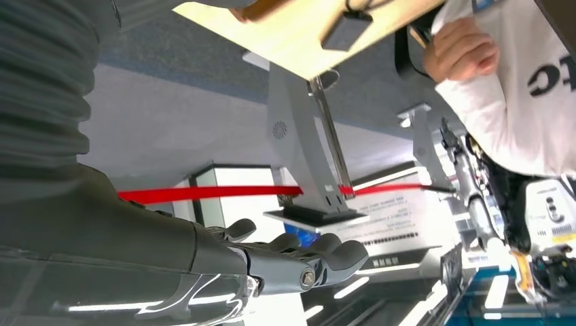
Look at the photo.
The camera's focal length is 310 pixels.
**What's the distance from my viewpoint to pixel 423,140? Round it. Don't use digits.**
Three hundred fifty-five centimetres

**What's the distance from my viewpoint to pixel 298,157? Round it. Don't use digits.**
One hundred forty-eight centimetres

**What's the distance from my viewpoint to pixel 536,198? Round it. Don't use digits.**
One hundred sixty-one centimetres

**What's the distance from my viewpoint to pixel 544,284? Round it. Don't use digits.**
One hundred seventy centimetres

